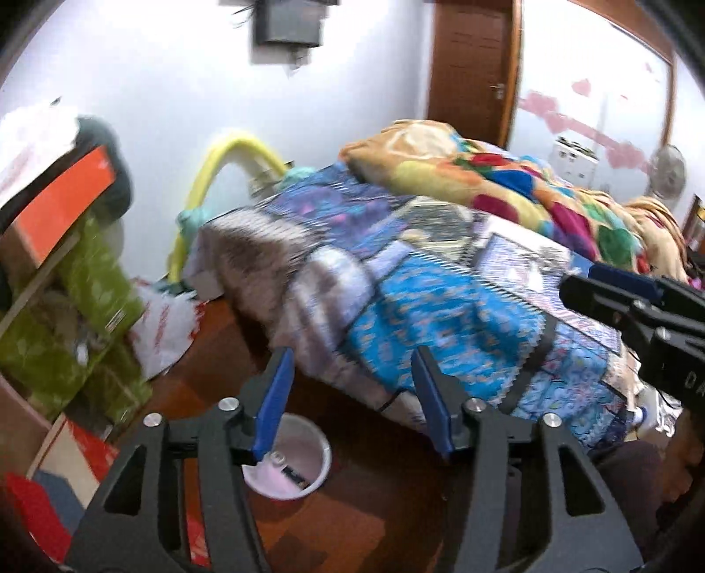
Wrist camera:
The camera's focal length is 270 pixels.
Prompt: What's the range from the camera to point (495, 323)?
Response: about 347 millimeters

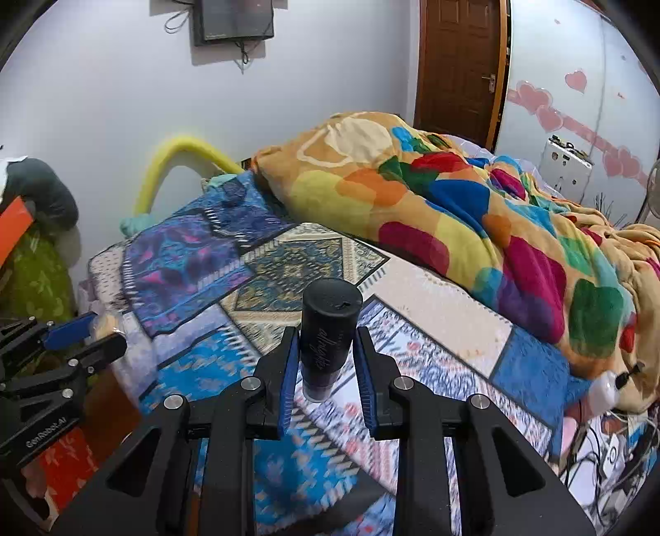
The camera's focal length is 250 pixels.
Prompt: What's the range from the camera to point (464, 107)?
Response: about 1792 millimeters

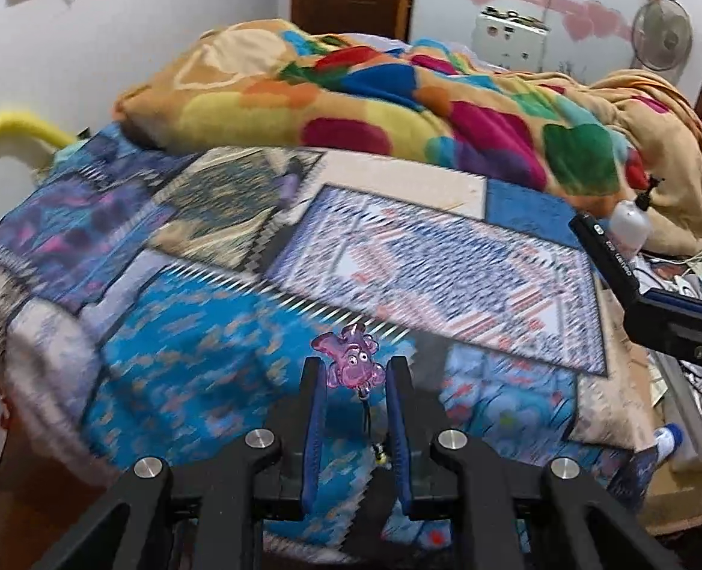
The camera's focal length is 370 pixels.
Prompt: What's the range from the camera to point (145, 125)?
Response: about 577 millimeters

